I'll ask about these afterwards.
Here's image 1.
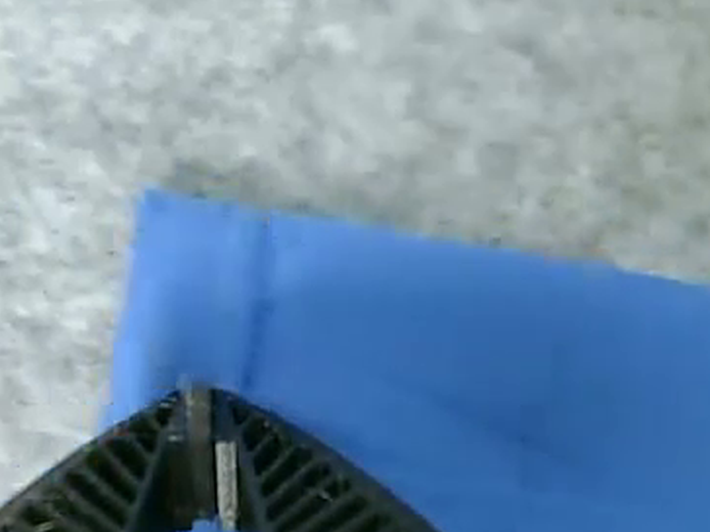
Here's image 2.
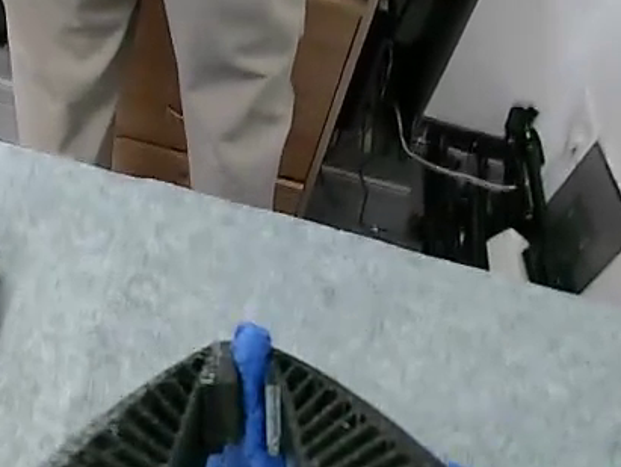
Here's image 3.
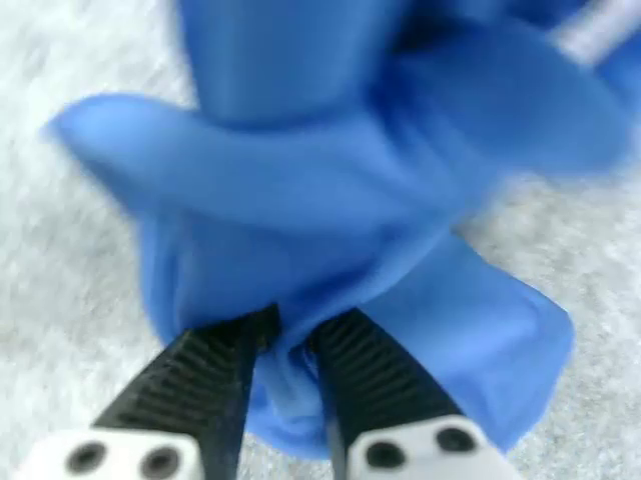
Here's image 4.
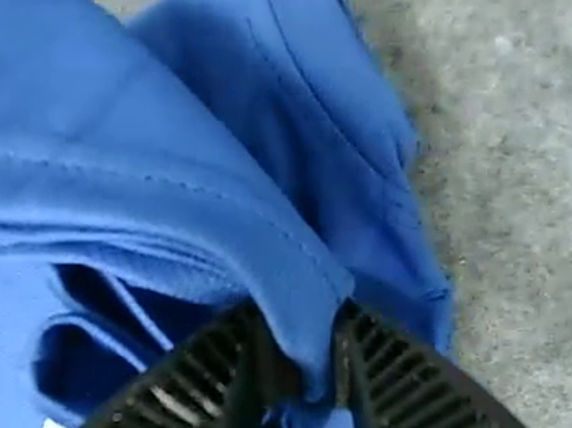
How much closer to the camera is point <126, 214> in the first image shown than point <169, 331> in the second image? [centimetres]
36.1 cm.

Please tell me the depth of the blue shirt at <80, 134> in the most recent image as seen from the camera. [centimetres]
12.6 cm.

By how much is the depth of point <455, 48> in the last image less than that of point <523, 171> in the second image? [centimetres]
122.4 cm.

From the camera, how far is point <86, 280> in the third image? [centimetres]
20.4 cm.

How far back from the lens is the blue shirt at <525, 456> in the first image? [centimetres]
14.4 cm.

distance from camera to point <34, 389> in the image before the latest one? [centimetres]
21.3 cm.

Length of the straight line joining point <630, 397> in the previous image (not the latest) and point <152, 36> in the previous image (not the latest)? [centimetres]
28.9 cm.

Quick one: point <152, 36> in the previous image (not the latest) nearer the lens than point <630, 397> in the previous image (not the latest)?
Yes.

